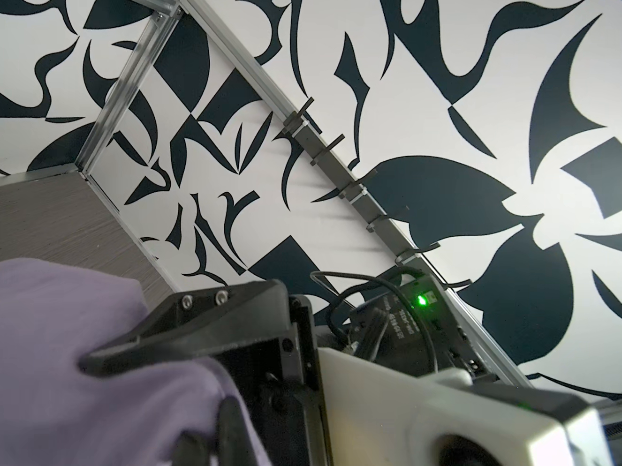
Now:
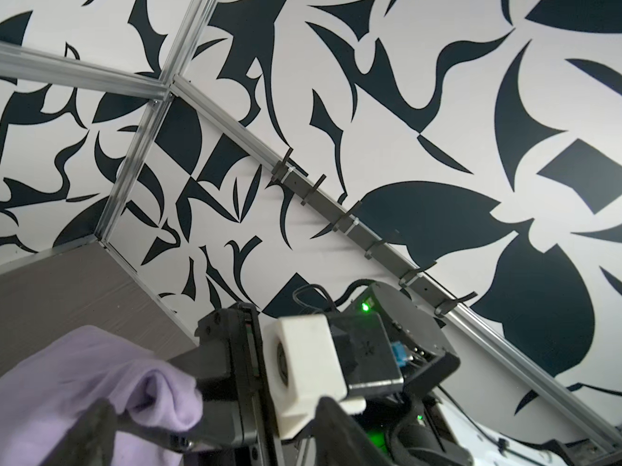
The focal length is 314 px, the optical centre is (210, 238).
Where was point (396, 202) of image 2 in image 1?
[408, 176]
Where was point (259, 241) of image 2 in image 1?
[256, 197]
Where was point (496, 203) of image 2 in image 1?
[511, 193]
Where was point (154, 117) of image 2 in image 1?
[156, 36]
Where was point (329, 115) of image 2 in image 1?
[357, 66]
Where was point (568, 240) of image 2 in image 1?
[571, 240]
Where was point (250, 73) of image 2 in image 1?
[277, 0]
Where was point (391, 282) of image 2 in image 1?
[387, 258]
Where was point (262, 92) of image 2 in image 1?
[287, 26]
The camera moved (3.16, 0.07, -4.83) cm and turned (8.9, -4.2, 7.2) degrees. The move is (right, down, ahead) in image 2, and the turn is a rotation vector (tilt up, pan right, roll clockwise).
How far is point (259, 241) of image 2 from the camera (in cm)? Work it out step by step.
Same point in image 1: (256, 197)
Lens distortion: small
Without the rotation = (256, 197) rotated by (-8.9, 4.2, -7.2) degrees = (277, 239)
Parallax in x = 277 − 259 = 18 px
Pixels from centre = 277 − 210 = 67 px
Depth = (focal length × move right − pixels from centre × move ahead) / parallax = (314 × 3.16 − 67 × (-4.83)) / 18 = (992.24 − (-323.61)) / 18 = 1315.85 / 18 = 73.1 cm
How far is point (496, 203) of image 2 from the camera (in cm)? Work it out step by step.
Same point in image 1: (511, 193)
Lens distortion: small
Without the rotation = (511, 193) rotated by (-8.9, 4.2, -7.2) degrees = (546, 200)
Parallax in x = 546 − 496 = 50 px
Pixels from centre = 546 − 210 = 336 px
Depth = (focal length × move right − pixels from centre × move ahead) / parallax = (314 × 3.16 − 336 × (-4.83)) / 50 = (992.24 − (-1622.88)) / 50 = 2615.12 / 50 = 52.3 cm
